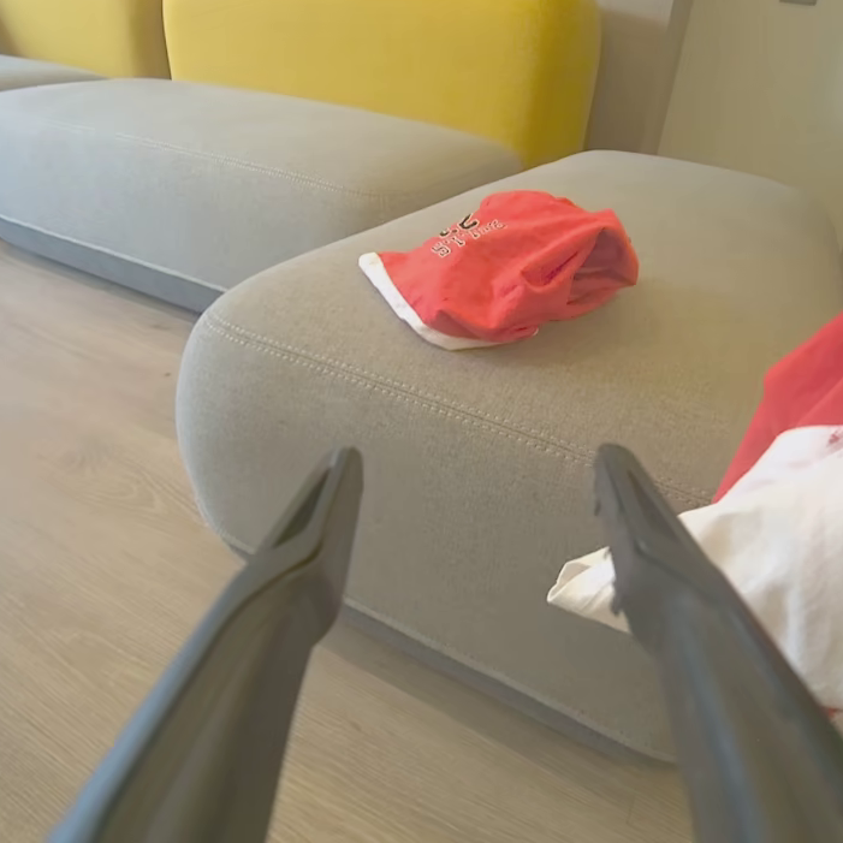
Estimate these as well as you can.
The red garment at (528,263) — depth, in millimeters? 403 millimeters.
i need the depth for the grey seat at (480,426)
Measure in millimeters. 403 millimeters.
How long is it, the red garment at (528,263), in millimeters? 170 millimeters.
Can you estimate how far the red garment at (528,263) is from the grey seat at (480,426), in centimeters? 11.7 centimeters.
